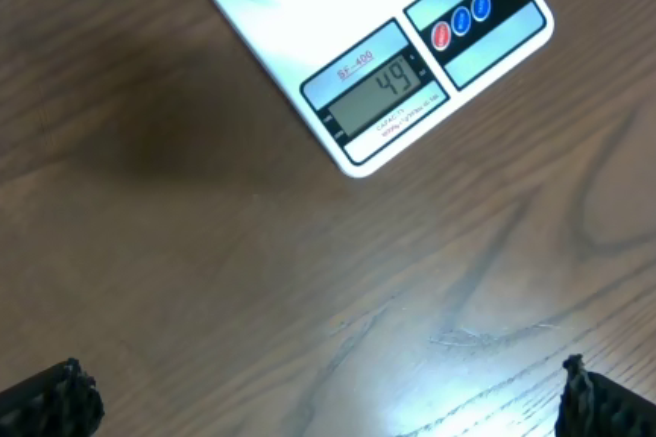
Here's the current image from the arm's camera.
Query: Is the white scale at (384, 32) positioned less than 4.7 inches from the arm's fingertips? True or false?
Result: False
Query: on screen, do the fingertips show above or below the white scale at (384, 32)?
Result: Below
